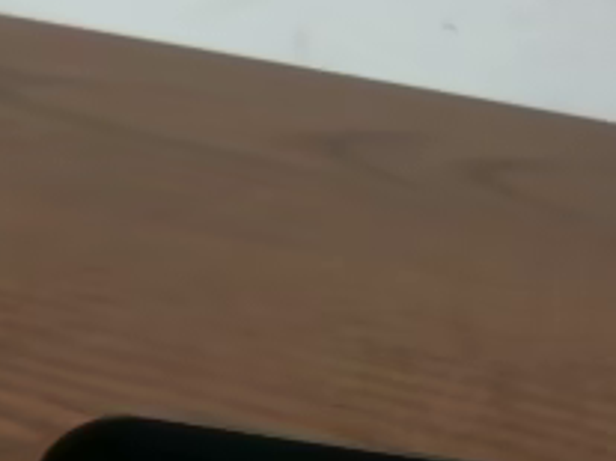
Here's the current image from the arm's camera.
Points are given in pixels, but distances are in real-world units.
distance between point [421, 289] and point [385, 355] = 0.052m
point [421, 289] camera range = 0.427m
estimated 3D distance, point [540, 251] to point [441, 447] = 0.154m
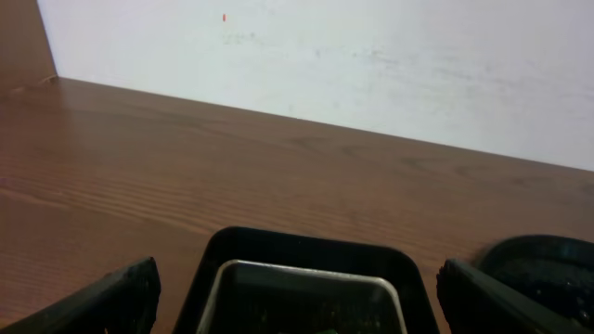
distance between point [375, 192] and point [75, 278] = 0.354m
point [41, 173] camera range = 0.365m
estimated 3D distance, point [235, 132] to point [366, 74] = 0.258m
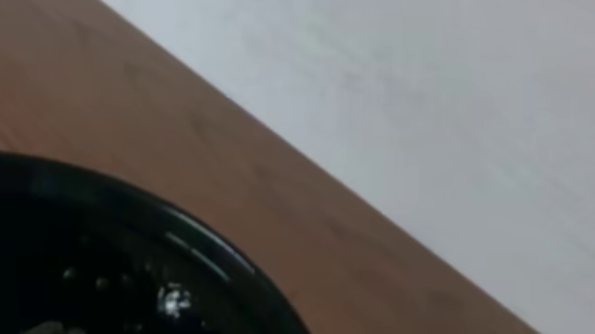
distance between point [297, 135] and point [469, 29] = 0.241m
point [469, 29] camera range = 0.561m
estimated 3D distance, point [268, 78] to point [449, 248] = 0.309m
